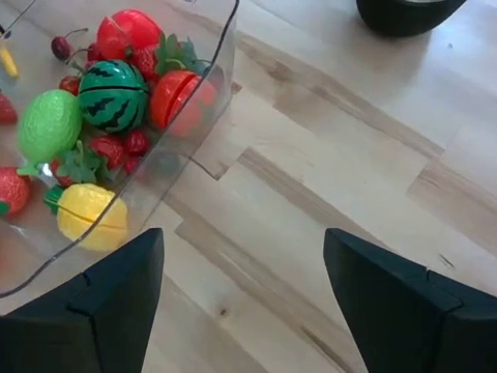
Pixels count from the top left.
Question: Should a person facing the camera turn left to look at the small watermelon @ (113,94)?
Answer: no

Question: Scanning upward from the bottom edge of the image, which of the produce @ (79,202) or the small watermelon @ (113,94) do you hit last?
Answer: the small watermelon

